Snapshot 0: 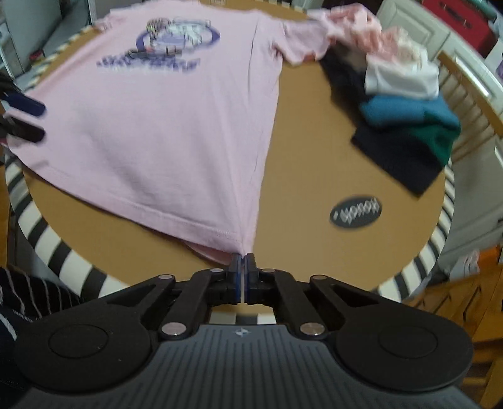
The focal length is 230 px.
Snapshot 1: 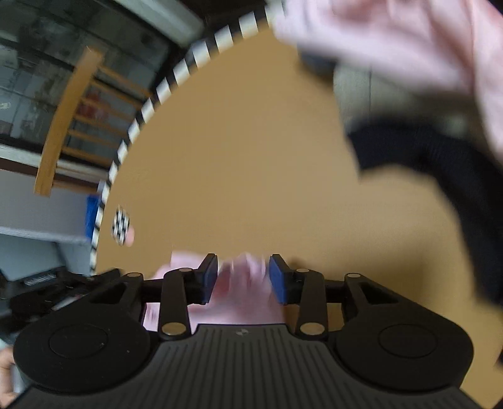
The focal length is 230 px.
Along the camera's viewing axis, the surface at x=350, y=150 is 163 mm out.
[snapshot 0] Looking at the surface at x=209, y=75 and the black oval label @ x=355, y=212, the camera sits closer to the black oval label @ x=355, y=212.
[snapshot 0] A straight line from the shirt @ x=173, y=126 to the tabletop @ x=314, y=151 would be 166 mm long.
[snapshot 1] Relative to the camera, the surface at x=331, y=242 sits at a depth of 163 mm.
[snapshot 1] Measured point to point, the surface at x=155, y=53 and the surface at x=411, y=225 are 2264 mm apart.
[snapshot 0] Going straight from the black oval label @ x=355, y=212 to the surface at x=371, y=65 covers 230 mm.
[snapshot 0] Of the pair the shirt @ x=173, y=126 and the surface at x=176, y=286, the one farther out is the shirt @ x=173, y=126.
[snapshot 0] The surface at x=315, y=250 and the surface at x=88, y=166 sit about 254 mm from each other.
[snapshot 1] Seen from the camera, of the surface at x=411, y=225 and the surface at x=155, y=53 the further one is the surface at x=155, y=53.
